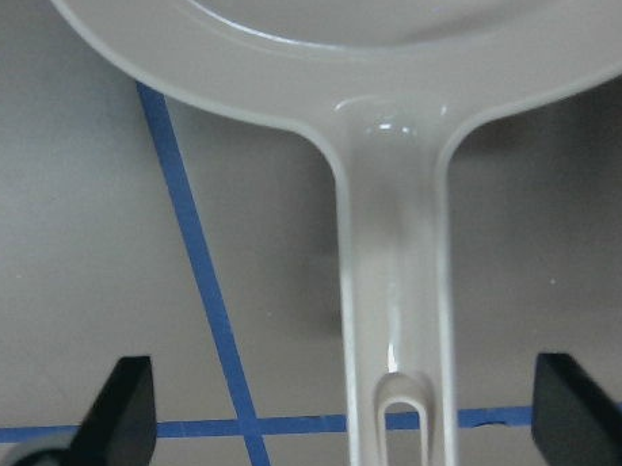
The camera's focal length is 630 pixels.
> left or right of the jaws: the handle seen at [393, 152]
right
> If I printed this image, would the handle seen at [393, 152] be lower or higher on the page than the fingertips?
higher
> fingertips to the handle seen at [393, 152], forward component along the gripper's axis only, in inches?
1.6
